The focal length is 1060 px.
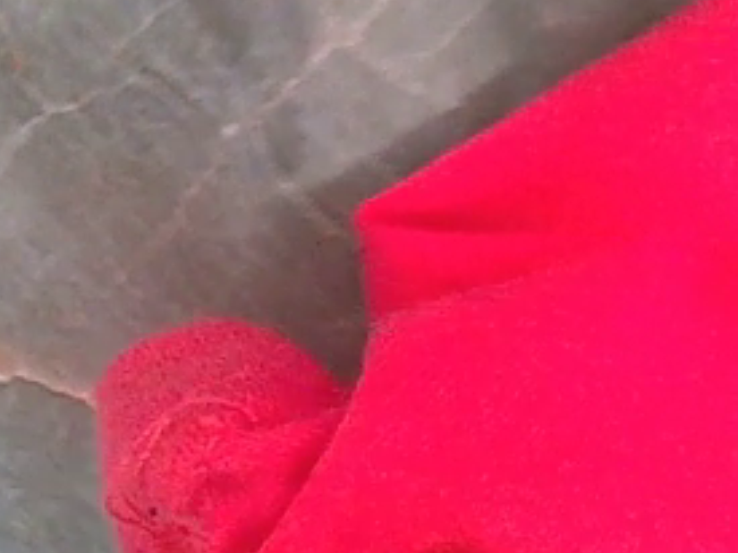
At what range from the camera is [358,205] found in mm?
115

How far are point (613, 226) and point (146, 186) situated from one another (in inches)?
1.96

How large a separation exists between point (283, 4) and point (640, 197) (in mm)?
43

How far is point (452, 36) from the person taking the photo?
114mm

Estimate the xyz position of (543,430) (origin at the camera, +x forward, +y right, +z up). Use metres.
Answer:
(0.105, 0.018, -0.016)

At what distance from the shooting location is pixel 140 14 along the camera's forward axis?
108 millimetres

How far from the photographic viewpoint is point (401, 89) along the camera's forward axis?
11.4cm

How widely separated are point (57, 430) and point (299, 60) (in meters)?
0.046

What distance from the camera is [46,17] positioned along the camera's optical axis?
10.7 centimetres

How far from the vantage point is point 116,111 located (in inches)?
4.30

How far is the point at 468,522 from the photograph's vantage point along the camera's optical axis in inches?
3.83

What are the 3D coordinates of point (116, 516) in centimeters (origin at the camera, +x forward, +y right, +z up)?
(11.1, -2.6, -2.5)

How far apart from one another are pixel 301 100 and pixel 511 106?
0.075 ft

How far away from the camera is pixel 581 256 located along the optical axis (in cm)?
11.5

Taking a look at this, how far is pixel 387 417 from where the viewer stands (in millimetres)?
104

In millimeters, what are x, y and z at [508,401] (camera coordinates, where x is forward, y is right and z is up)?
(105, 14, -13)
